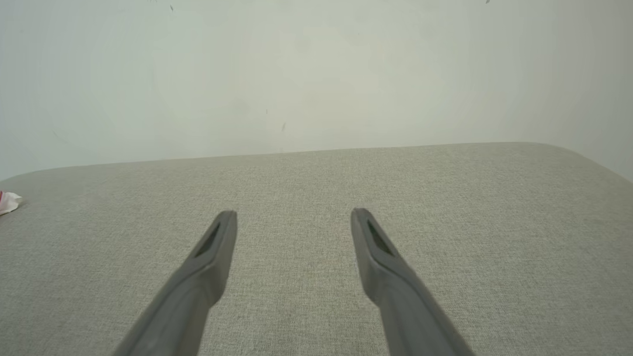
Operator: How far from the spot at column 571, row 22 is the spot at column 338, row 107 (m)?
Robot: About 0.435 metres.
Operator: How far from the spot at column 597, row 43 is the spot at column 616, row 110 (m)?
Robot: About 0.146 metres.
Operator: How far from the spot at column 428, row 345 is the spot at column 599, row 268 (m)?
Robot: About 0.256 metres.
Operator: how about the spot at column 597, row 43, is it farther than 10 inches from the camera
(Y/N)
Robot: Y.
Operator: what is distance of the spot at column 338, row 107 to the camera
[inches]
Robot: About 24.5 inches.
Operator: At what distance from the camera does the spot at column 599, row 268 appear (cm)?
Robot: About 21.8 centimetres.
